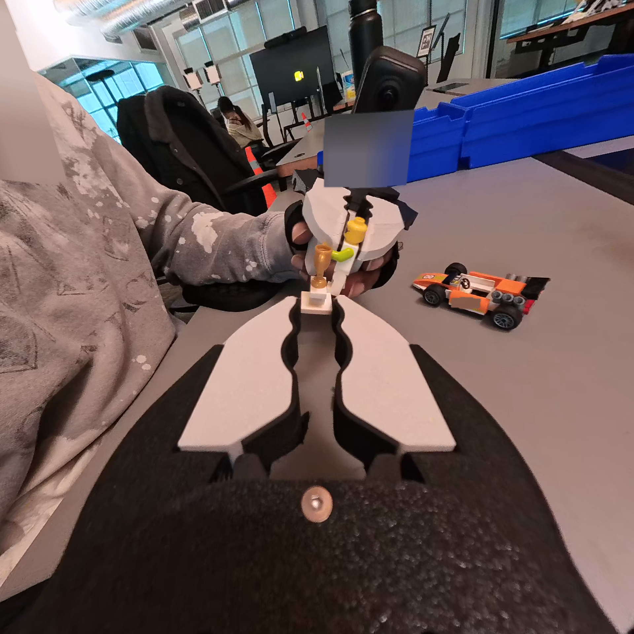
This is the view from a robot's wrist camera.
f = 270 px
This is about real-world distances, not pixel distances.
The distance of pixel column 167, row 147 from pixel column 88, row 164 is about 72.5 centimeters.
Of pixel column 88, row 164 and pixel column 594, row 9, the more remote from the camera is pixel column 594, row 9.
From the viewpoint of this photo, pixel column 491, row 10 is 425.5 centimeters away.
